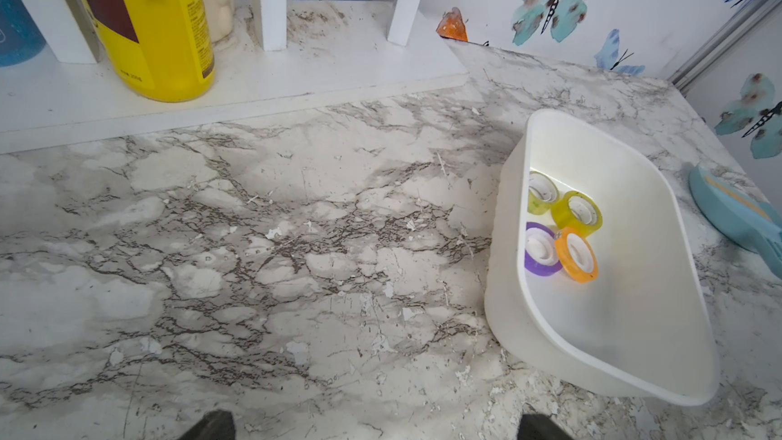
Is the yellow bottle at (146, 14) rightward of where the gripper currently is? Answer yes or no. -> no
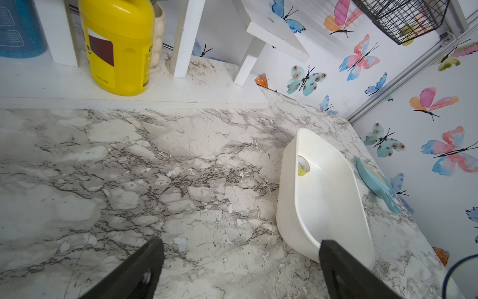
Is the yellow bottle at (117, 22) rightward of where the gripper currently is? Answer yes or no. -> no
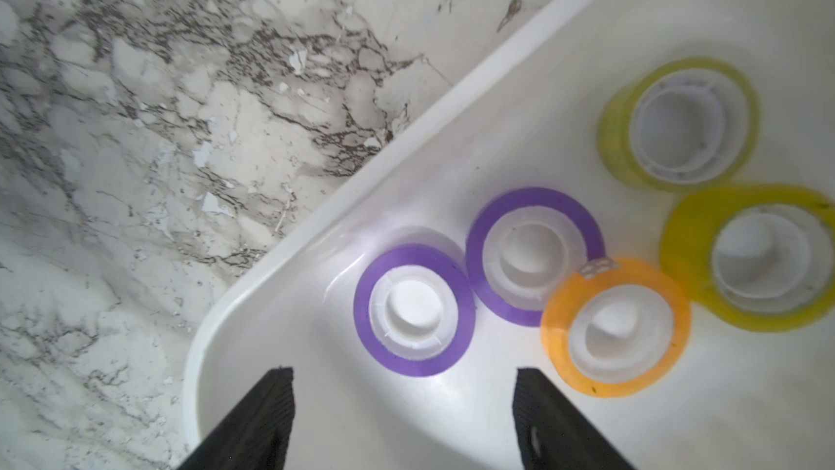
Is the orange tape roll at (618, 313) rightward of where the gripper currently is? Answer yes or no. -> yes
